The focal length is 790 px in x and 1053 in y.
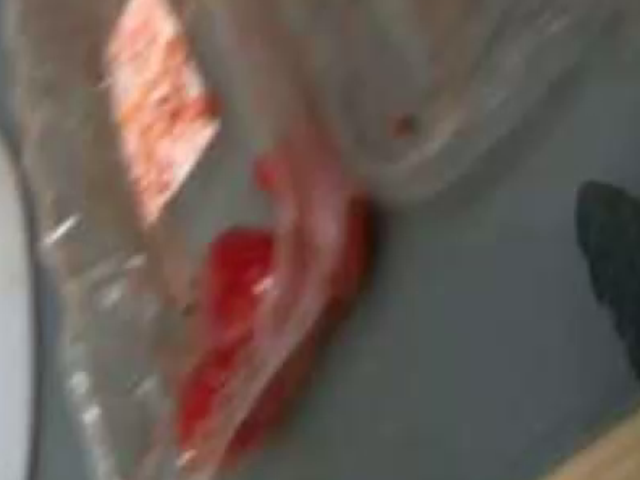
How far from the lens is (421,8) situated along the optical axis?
0.167 metres

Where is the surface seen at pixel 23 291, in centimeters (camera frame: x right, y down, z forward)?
(-12.8, 1.7, 32.6)

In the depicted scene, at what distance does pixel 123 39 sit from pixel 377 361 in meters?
0.137

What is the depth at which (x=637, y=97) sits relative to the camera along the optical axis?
133 mm

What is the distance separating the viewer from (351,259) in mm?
173

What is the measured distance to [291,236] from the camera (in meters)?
0.174

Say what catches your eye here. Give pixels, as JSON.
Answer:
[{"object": "clear tray", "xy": [315, 26]}]

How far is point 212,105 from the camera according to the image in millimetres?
220

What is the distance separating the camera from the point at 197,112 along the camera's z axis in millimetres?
227

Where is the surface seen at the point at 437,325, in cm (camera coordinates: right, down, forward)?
(2.3, 1.3, 16.4)

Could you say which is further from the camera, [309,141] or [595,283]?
[309,141]

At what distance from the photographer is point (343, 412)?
0.607 ft

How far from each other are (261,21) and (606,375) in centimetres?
10.0

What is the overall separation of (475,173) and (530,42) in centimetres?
2.1

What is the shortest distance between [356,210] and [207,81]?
0.069 metres

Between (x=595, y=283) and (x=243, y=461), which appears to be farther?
(x=243, y=461)

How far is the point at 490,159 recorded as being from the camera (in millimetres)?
154
